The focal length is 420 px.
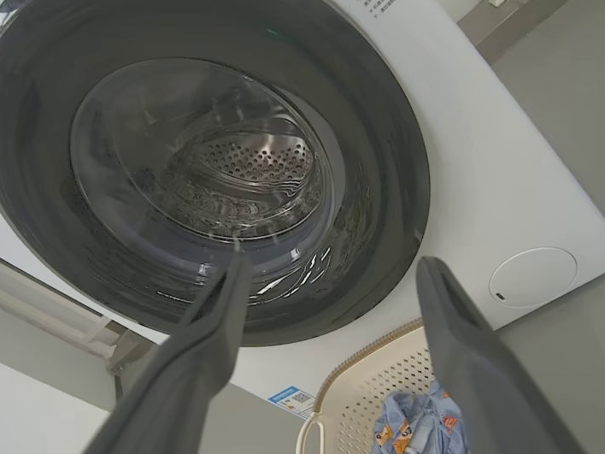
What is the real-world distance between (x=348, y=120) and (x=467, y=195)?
17.1 cm

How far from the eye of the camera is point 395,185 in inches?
16.08

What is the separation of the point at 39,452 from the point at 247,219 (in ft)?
4.164

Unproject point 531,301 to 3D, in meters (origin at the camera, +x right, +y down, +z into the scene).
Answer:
(0.298, 0.097, 0.553)

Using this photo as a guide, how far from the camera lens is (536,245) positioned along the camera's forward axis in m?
0.495

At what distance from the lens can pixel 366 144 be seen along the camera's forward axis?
389mm

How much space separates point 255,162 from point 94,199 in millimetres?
192

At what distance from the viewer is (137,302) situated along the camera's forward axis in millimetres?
557

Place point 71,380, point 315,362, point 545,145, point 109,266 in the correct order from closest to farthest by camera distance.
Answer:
point 545,145 < point 109,266 < point 315,362 < point 71,380

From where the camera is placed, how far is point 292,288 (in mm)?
531

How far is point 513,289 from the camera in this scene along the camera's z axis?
54.0 cm

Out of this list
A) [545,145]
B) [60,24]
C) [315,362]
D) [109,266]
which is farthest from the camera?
[315,362]

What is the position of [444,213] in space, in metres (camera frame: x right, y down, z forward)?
(0.160, -0.016, 0.474)

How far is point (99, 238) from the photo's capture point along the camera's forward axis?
0.524m

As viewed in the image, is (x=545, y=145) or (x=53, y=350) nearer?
(x=545, y=145)

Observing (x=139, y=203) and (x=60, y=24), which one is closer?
(x=60, y=24)

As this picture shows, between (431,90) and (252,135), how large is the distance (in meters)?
0.202

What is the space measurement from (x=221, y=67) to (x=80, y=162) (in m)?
0.213

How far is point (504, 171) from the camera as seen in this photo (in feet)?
1.429

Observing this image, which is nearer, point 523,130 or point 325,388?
point 523,130

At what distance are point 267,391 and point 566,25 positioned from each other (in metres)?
1.006

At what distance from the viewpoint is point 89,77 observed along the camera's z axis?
15.42 inches

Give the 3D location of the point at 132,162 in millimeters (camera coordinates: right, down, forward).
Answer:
(-202, -78, 510)
